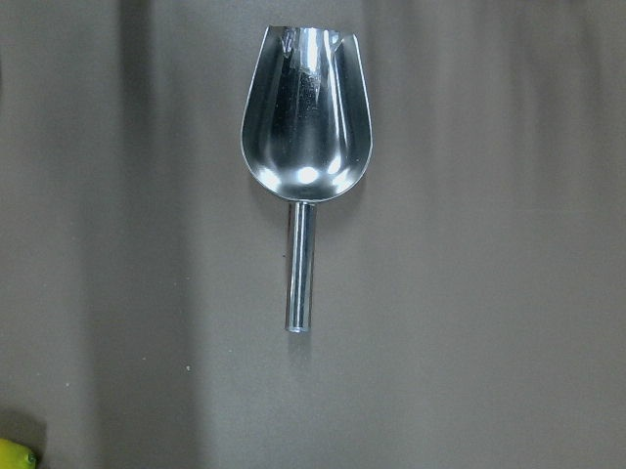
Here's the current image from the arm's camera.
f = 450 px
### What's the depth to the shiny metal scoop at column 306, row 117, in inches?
Around 13.4 inches

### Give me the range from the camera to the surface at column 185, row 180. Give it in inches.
Around 14.4 inches

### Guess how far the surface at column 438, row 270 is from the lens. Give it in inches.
Around 15.2 inches

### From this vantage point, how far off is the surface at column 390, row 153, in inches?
Around 14.8 inches

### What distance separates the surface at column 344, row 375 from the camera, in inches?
Around 15.2 inches

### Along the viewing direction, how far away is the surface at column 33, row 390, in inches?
Around 14.4 inches

